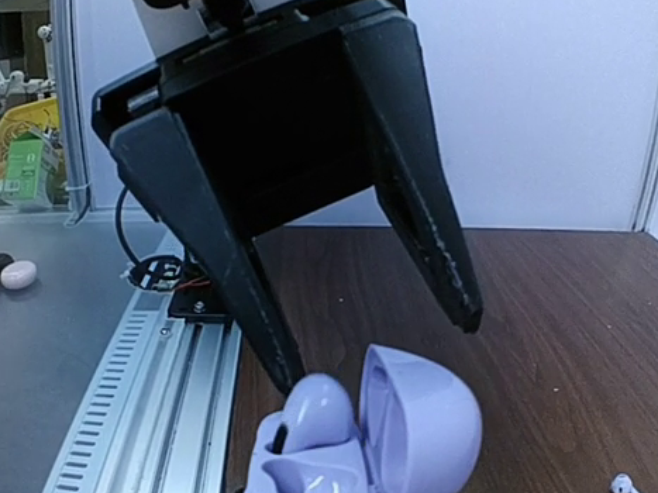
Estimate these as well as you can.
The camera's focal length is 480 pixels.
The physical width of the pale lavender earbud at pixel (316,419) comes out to 1.3 cm.
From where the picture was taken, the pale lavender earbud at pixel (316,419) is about 8.5 cm away.
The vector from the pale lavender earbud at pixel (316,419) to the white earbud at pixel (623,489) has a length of 33.1 cm.
